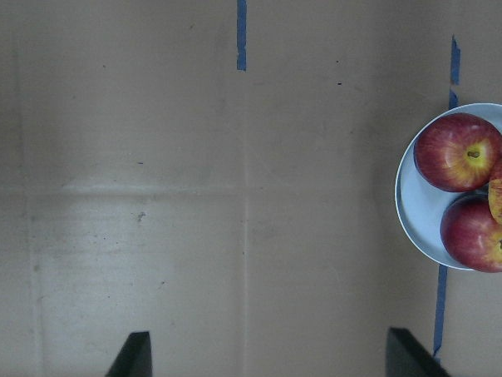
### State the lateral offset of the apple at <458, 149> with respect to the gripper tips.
Right by 19.8 centimeters.

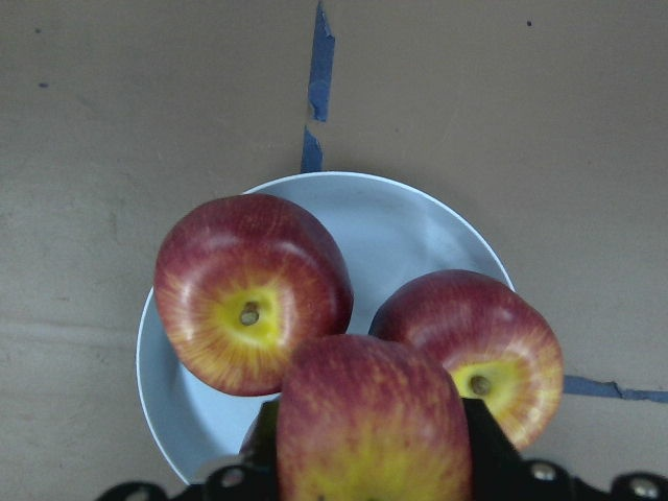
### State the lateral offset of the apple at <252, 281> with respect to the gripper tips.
Left by 4.1 centimeters.

